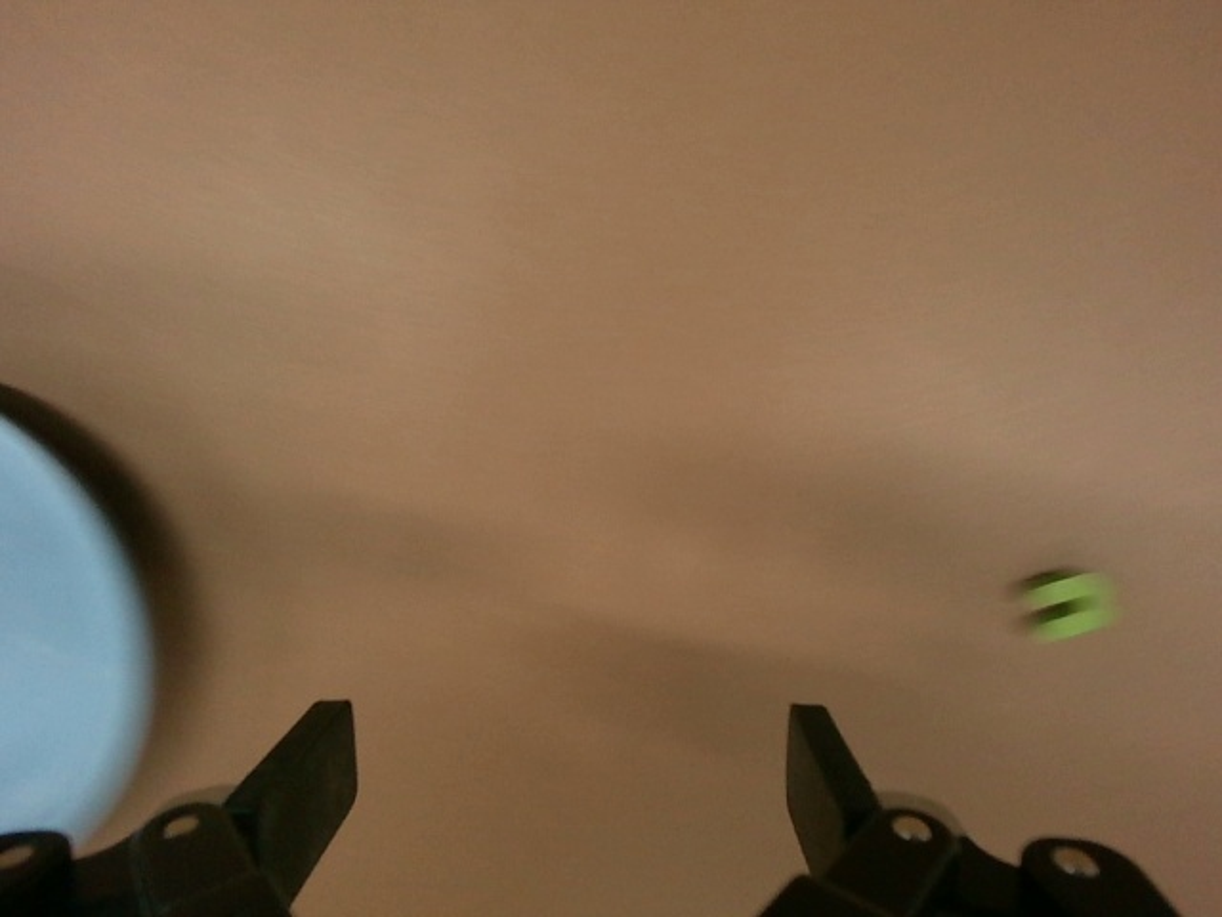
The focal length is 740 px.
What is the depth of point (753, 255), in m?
0.26
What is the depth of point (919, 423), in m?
0.27
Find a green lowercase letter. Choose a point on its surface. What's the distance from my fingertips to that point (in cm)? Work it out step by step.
Where the fingertips would meet: pixel (570, 746), depth: about 16.4 cm
Green lowercase letter: pixel (1064, 604), depth: about 28.4 cm
Ahead = object depth - fingertip depth = 28.4 - 16.4 = 12.0 cm
Right of the fingertips: about 18.4 cm
Down from the fingertips: about -0.9 cm
Distance = sqrt(ahead^2 + right^2 + down^2) = sqrt(12.0^2 + 18.4^2 + (-0.9)^2) = 22.0 cm
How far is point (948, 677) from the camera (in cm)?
28.9
